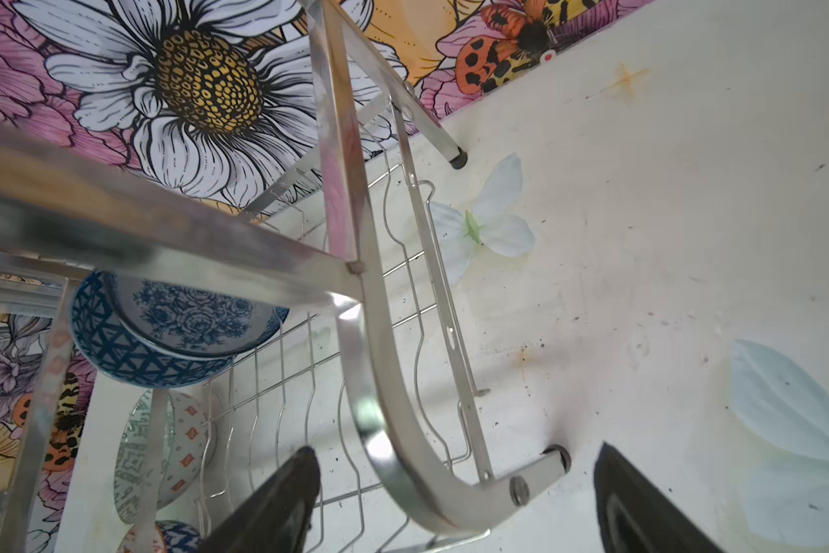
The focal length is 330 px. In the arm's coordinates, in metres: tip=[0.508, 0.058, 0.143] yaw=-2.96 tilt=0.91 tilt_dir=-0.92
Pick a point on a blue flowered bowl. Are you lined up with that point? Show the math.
Blue flowered bowl: pixel (113, 350)
Where the gripper would land, going straight down: (450, 465)
Gap right in the image ≈ -0.260 m
Gap up in the image ≈ 0.046 m
Image right, in the arm's axes = (cos(yaw), sin(yaw)) = (cos(-2.96), sin(-2.96)) = (-0.984, -0.181)
Image up, in the arm's axes = (-sin(yaw), cos(yaw)) = (0.181, -0.984)
Move = gap right · image right + gap up · image up = -0.260 · (-0.984, -0.181) + 0.046 · (0.181, -0.984) = (0.264, 0.002) m
New position = tip + move = (0.508, 0.058) + (0.264, 0.002) = (0.772, 0.060) m
Distance to move = √(0.264² + 0.002²) = 0.264 m
Lined up (within 0.02 m)? 0.264 ≥ 0.02, so no
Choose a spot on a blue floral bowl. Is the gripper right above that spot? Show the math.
Blue floral bowl: pixel (195, 323)
Where the gripper would land, going straight down: (450, 465)
Gap right in the image ≈ -0.241 m
Gap up in the image ≈ 0.066 m
Image right, in the arm's axes = (cos(yaw), sin(yaw)) = (cos(-2.96), sin(-2.96)) = (-0.984, -0.181)
Image up, in the arm's axes = (-sin(yaw), cos(yaw)) = (0.181, -0.984)
Move = gap right · image right + gap up · image up = -0.241 · (-0.984, -0.181) + 0.066 · (0.181, -0.984) = (0.249, -0.021) m
New position = tip + move = (0.508, 0.058) + (0.249, -0.021) = (0.757, 0.037) m
Distance to move = √(0.249² + (-0.021)²) = 0.250 m
Lined up (within 0.02 m)? 0.250 ≥ 0.02, so no
